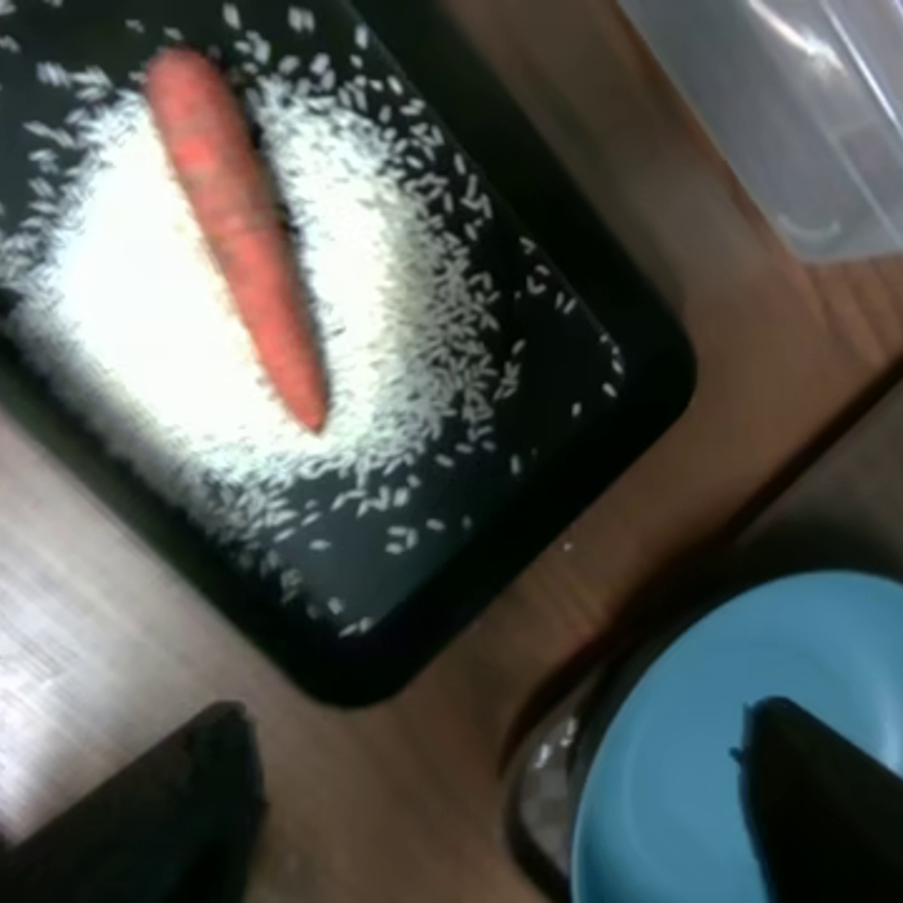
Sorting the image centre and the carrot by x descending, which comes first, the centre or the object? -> the centre
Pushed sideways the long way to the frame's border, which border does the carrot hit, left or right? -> right
